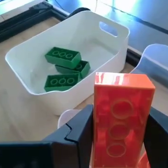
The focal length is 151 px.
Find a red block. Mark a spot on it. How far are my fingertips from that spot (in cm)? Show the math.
Where the fingertips would meet: pixel (116, 110), depth ≈ 10.9 cm
Red block: pixel (123, 112), depth ≈ 8.0 cm
Ahead = object depth - fingertip depth = 8.0 - 10.9 = -2.9 cm
Right of the fingertips ≈ 0.1 cm
Down from the fingertips ≈ -0.4 cm
Distance = √(ahead² + right² + down²) = √((-2.9)² + 0.1² + (-0.4)²) = 2.9 cm
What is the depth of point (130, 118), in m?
0.081
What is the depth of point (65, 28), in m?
0.319
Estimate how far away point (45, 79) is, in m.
0.327
